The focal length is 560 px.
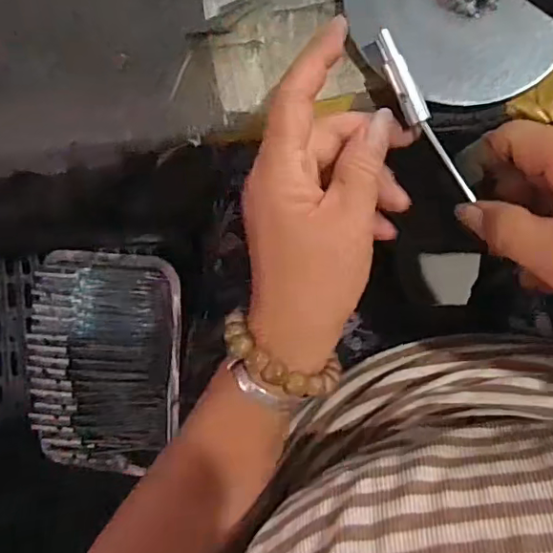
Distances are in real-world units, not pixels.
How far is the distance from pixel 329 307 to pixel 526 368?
168 millimetres

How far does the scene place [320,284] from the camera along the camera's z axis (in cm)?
27.1

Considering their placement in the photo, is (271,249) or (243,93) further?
(243,93)

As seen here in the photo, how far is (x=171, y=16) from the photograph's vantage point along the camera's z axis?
325 mm

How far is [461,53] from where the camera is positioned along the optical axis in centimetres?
28.1

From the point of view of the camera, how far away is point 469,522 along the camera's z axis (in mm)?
240

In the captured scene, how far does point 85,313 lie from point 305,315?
0.456 metres

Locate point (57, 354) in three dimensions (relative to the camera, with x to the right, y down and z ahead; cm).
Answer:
(-24.0, 8.6, 65.7)

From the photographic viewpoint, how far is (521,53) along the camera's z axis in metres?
0.277

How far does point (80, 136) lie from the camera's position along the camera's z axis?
0.335 metres

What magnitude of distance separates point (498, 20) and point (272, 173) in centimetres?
14.6

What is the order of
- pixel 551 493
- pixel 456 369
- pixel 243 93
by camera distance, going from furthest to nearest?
pixel 456 369
pixel 243 93
pixel 551 493

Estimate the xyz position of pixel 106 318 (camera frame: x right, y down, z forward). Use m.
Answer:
(-0.193, 0.048, 0.674)

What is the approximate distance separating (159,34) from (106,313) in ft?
1.352

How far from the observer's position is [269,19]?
310 mm

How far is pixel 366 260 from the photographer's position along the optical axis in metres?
0.273

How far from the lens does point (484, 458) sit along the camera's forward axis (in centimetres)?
26.7

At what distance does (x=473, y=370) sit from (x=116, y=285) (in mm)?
446

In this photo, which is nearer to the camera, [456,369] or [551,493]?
[551,493]

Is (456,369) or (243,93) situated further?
(456,369)

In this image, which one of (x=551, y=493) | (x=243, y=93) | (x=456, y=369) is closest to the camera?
(x=551, y=493)

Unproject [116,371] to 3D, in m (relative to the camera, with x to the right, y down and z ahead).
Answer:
(-0.182, 0.109, 0.678)

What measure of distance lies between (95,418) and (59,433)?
0.144ft
